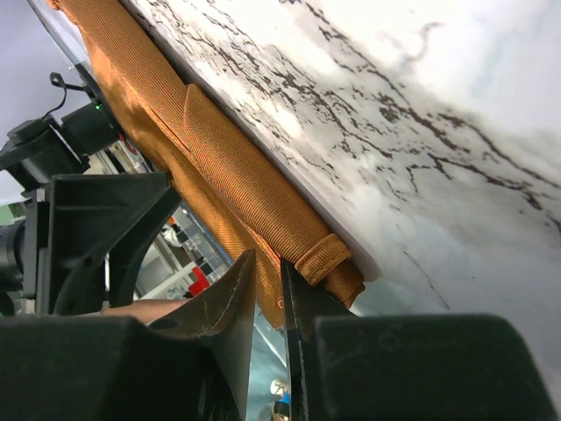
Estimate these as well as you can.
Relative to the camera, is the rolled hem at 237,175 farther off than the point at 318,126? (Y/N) Y
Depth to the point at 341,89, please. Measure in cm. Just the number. 6.2
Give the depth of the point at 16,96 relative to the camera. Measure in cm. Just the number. 66.8
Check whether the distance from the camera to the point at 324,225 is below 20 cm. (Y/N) Y
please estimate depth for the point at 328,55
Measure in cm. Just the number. 5.9
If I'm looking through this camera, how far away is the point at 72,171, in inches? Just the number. 18.4
